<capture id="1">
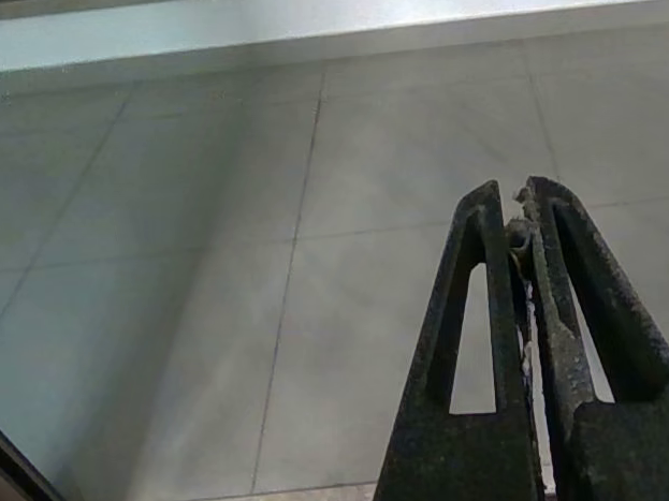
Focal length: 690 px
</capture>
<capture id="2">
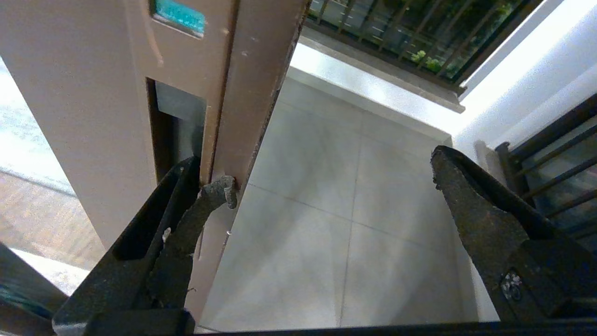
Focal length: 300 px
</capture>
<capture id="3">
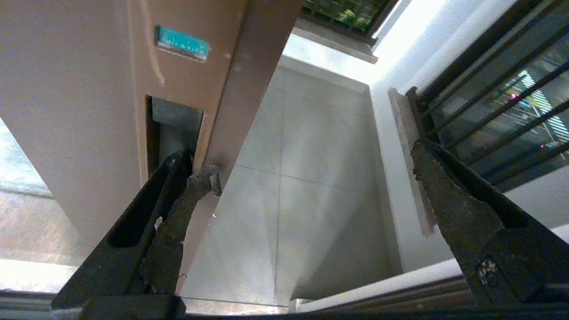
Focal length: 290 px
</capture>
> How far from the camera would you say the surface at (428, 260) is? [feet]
Around 3.8 ft
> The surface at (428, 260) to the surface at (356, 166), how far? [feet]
Around 1.8 ft
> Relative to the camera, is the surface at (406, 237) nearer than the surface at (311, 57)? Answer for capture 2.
Yes
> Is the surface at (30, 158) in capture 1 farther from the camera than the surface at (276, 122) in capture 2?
Yes
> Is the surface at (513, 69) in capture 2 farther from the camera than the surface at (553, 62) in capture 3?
Yes
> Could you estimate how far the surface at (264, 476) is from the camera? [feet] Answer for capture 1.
Around 3.6 ft
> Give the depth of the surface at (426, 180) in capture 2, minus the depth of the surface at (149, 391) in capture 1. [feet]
0.8 ft
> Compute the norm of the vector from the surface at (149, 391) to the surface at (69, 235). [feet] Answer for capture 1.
Around 1.6 ft
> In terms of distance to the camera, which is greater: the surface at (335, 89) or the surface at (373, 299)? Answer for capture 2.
The surface at (335, 89)
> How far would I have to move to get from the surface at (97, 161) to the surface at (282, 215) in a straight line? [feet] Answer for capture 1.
Around 1.8 ft
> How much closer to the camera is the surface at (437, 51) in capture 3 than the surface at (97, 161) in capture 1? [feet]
1.4 ft
